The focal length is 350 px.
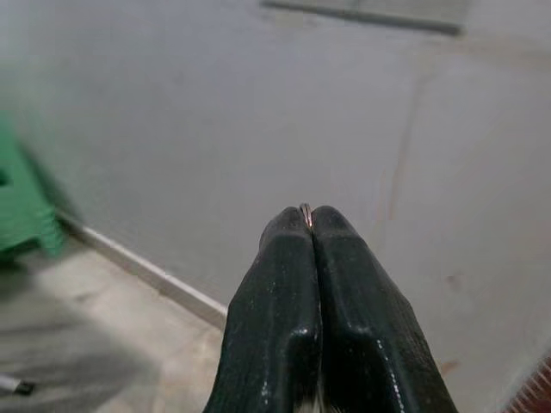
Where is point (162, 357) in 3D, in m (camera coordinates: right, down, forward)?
(-0.295, 0.402, 0.890)

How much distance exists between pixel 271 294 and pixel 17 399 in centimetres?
104.1

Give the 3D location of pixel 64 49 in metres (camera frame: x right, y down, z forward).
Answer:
(-0.506, -0.356, 0.826)

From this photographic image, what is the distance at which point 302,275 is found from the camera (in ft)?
0.211

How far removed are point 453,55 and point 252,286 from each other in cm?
45.3

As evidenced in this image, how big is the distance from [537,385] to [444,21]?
1.777 feet

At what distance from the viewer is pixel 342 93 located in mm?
512

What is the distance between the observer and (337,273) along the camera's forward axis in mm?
66

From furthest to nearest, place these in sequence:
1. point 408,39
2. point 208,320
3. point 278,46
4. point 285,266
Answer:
point 208,320
point 278,46
point 408,39
point 285,266

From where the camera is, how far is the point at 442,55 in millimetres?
422

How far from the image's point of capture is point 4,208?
38.71 inches

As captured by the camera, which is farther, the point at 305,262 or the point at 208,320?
the point at 208,320

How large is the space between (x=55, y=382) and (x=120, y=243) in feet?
1.280

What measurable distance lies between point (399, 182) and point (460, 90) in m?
0.150

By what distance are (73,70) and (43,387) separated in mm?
752

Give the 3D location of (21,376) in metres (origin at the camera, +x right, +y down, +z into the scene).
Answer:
(-0.611, 0.420, 0.831)

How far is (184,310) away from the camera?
1.005 meters

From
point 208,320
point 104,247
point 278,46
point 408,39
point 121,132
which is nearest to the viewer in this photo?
point 408,39

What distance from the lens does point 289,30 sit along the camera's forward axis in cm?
51.2

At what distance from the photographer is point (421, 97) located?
45.7 centimetres

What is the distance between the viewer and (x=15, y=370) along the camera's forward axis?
2.753ft

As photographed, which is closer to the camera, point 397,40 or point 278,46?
point 397,40

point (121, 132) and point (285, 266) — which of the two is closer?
point (285, 266)
